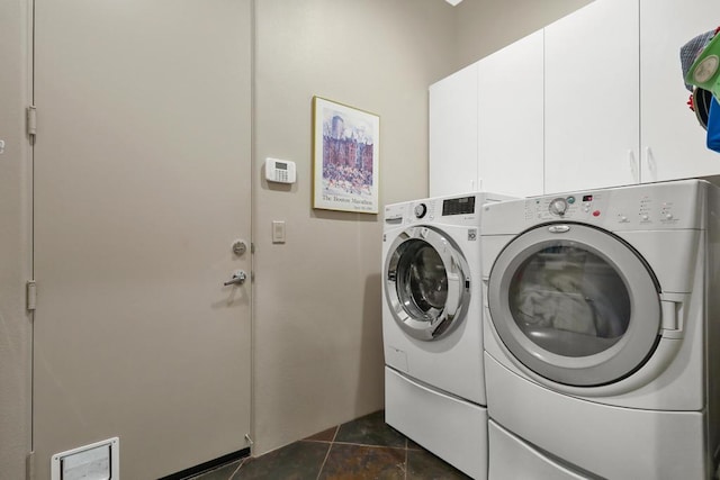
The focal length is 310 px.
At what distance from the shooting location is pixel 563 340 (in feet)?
3.61

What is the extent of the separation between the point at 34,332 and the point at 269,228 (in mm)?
934

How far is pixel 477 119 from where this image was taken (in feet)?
6.17

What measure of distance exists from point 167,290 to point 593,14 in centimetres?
225

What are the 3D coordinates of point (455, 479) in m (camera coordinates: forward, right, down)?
(1.38, 0.42, 1.05)

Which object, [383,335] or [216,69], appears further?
[383,335]

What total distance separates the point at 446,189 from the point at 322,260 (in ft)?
3.12

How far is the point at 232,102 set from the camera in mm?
1512

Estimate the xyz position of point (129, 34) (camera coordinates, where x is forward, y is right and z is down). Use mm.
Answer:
(1281, -937, -838)

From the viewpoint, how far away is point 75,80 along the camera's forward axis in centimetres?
119

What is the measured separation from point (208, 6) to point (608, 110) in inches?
72.8

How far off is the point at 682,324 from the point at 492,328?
21.5 inches

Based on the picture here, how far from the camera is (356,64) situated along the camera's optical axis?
1884 mm

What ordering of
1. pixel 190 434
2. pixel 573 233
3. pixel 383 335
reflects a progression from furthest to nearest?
pixel 383 335
pixel 190 434
pixel 573 233

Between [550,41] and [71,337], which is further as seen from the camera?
[550,41]

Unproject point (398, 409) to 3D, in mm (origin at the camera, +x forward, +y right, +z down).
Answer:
(1676, 207, 904)

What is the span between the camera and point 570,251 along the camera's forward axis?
106 centimetres

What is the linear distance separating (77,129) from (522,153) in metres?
2.00

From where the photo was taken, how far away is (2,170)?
1.08 m

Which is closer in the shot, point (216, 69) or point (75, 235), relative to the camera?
point (75, 235)

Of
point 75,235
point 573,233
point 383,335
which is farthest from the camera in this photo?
point 383,335

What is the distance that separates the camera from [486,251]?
1.27m

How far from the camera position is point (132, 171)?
1.29 metres
